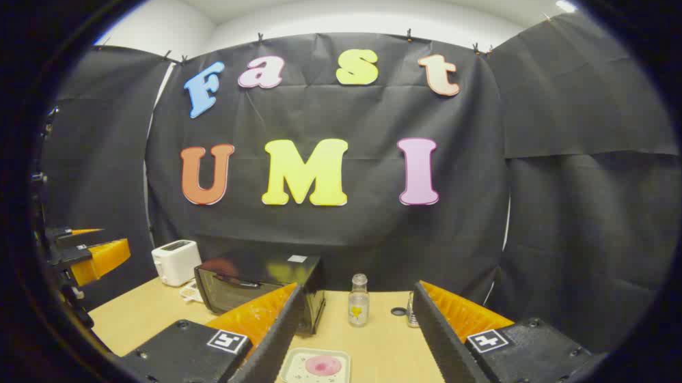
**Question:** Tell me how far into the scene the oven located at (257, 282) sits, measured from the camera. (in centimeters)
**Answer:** 46.7

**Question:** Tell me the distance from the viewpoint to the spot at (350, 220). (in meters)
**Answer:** 0.880

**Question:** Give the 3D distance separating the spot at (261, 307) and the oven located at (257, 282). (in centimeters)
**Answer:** 43.0

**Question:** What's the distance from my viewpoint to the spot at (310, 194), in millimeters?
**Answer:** 906

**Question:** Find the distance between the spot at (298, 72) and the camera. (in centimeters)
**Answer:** 91.5

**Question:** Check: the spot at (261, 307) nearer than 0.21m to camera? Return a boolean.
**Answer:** true

